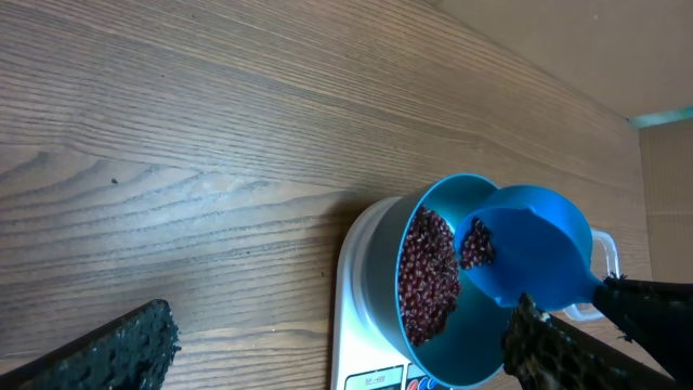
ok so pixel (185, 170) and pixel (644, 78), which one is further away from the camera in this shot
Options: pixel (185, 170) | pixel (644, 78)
pixel (644, 78)

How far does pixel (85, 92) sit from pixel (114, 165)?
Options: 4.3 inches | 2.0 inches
2.0 inches

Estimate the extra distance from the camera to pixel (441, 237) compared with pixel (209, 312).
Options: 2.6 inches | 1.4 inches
2.6 inches

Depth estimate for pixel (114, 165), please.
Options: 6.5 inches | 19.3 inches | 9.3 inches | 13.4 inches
9.3 inches

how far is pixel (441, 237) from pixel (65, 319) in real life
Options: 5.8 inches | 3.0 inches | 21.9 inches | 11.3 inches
11.3 inches

